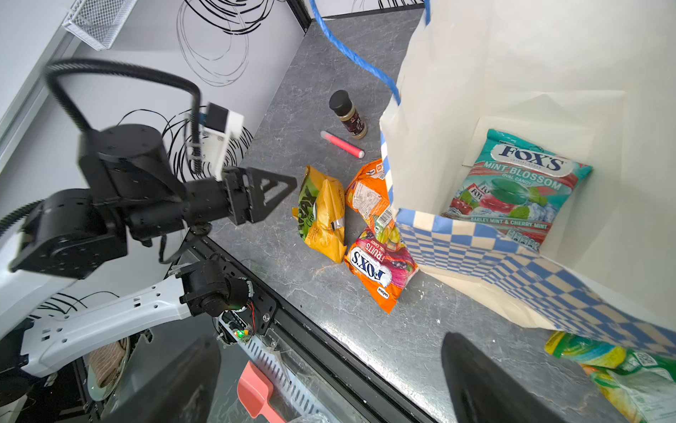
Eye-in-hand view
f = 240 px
Q1. At what distance from the camera does the teal packet seen at [513, 182] appear?
A1. 355 mm from the camera.

Q2. distance camera the spot at [517, 244]
A2. About 140 mm.

Q3. Estimate how far from the lens the spot at [295, 90] is.
A3. It's 692 mm away.

Q4. Which is closer to where the photo was taken from, the spot at [237, 327] or the spot at [371, 18]?
A4. The spot at [237, 327], by the look of it.

